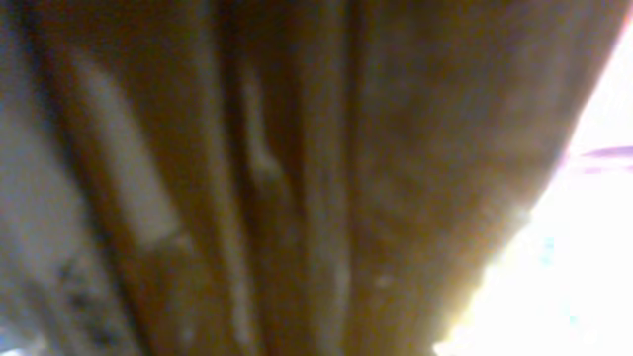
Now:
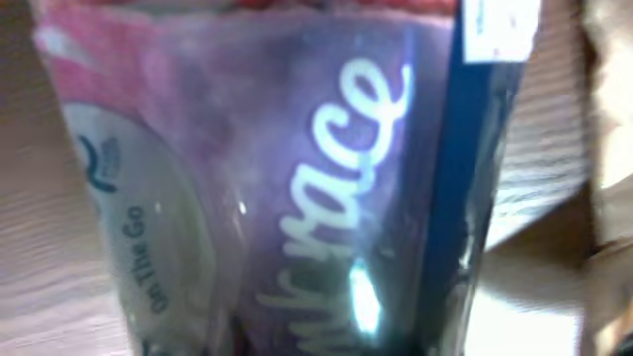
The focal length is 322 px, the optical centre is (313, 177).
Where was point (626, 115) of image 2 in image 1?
out of view
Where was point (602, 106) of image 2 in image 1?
out of view
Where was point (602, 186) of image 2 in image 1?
out of view
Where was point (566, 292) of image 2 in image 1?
out of view
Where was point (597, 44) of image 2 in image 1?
out of view
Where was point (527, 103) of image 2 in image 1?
out of view
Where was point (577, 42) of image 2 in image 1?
out of view
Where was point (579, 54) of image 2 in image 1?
out of view
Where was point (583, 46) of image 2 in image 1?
out of view
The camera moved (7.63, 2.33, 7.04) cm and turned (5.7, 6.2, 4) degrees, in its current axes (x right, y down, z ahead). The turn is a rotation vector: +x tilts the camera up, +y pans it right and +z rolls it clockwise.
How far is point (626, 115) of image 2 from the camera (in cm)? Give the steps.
Match in image 1: out of view, so can't triangulate
Depth: about 9.2 cm
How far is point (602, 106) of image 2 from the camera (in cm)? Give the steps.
Match in image 1: out of view, so can't triangulate
Depth: about 9.5 cm
